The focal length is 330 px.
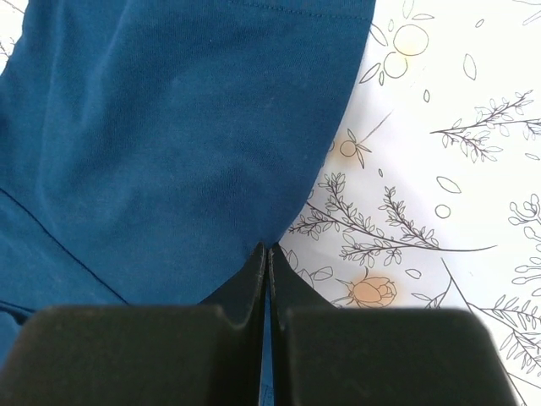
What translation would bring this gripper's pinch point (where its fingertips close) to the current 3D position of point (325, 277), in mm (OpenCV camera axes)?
(27, 14, 8)

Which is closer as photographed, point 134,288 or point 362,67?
point 362,67

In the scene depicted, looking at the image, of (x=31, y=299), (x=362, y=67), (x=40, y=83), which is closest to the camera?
(x=362, y=67)

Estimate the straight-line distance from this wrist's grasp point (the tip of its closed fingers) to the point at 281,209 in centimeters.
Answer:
1.9

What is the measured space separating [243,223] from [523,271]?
12.2 centimetres

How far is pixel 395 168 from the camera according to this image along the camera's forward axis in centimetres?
13.9

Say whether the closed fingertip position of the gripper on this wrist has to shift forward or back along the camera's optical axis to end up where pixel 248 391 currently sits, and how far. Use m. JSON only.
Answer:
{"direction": "back", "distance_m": 0.084}

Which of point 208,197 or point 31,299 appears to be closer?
point 208,197

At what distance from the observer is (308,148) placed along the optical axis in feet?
0.466

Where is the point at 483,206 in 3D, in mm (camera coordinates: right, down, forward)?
(88, 0, 136)

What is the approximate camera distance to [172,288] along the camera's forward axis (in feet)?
0.559

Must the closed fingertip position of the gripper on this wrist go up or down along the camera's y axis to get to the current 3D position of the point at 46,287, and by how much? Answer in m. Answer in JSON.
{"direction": "down", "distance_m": 0.026}

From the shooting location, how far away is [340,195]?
0.146 metres

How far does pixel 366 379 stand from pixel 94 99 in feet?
0.527

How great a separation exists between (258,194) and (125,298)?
0.312 ft

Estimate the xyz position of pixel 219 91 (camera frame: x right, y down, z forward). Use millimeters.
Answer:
(-22, -49, 141)

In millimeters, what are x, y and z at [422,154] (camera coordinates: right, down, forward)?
(62, -21, 135)

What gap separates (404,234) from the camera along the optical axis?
5.71 inches

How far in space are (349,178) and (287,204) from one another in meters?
0.029

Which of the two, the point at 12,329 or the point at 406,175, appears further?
the point at 12,329

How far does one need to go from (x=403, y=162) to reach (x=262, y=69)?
0.230 ft

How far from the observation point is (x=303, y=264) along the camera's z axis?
15.7 cm

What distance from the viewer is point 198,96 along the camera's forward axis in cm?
14.3

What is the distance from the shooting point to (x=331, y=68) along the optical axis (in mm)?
132

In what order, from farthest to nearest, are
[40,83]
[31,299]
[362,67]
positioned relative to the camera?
[31,299] > [40,83] > [362,67]

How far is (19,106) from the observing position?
0.530 feet

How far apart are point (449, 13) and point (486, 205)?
7.6 cm
